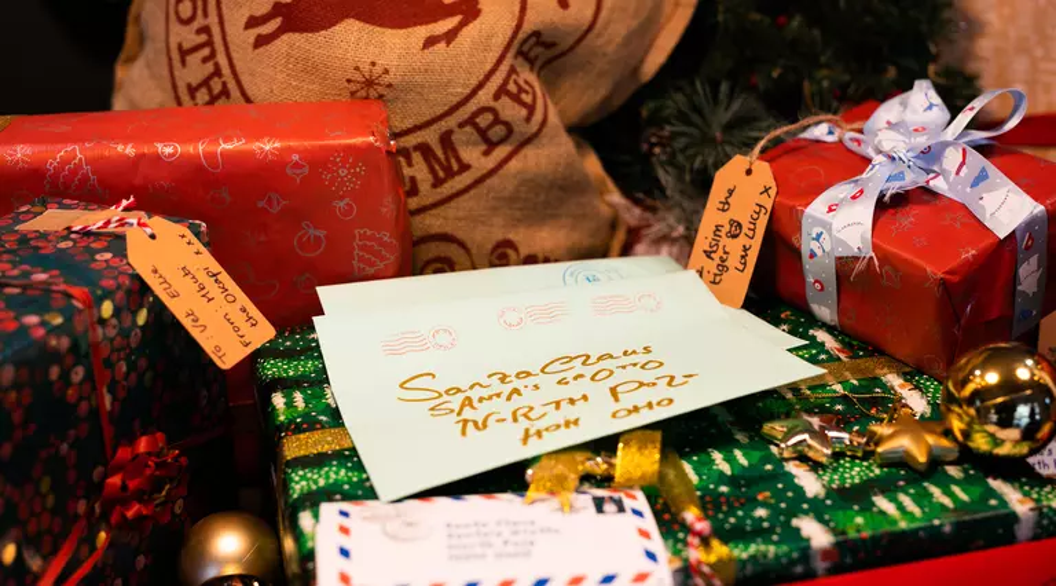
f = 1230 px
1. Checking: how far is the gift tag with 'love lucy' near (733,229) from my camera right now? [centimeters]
Looks like 62.9 centimeters.
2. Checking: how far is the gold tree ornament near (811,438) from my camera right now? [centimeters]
Looks like 50.6 centimeters.
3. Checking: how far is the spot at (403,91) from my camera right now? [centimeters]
Looks like 63.7 centimeters.
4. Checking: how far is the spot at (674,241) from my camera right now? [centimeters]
Looks like 72.3 centimeters.
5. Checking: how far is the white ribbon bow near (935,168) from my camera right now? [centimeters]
Looks like 58.4 centimeters.
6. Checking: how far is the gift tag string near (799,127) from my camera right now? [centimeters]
Looks like 64.1 centimeters.
